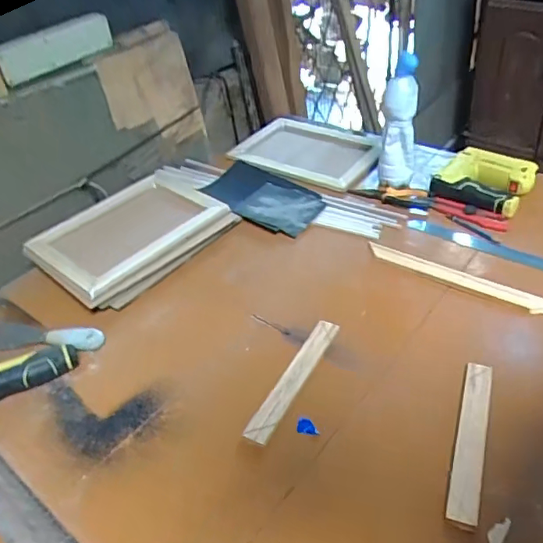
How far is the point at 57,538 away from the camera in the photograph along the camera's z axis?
52.8 centimetres

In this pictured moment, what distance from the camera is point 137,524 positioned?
0.536 meters

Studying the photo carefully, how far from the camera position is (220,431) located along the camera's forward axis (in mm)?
624

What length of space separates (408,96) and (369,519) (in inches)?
25.84

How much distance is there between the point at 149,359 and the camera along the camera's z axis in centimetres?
71.5

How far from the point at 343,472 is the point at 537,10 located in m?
1.867

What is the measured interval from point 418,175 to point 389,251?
0.208 meters

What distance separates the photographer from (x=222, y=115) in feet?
4.072

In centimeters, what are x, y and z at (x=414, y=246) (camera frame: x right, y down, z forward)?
(23.4, -4.0, 84.8)

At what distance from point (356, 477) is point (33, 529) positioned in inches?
13.44

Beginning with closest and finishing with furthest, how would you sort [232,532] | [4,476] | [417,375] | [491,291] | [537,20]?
1. [232,532]
2. [4,476]
3. [417,375]
4. [491,291]
5. [537,20]

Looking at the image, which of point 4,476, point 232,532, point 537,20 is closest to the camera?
point 232,532

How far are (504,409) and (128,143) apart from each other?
0.837 meters

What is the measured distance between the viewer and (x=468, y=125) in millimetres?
2264

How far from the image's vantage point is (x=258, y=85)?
49.80 inches

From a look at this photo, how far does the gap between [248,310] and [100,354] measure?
22.0 centimetres

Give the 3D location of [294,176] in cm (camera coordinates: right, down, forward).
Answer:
(4.6, -18.9, 103.5)

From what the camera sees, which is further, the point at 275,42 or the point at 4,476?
the point at 275,42

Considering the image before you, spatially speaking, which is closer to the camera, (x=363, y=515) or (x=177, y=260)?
(x=363, y=515)

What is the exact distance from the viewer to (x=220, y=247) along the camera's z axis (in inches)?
34.62

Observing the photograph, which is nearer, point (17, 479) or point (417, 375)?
point (17, 479)

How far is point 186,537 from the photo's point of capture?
52.2cm

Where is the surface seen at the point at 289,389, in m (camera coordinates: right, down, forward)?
(0.023, 0.148, 0.652)
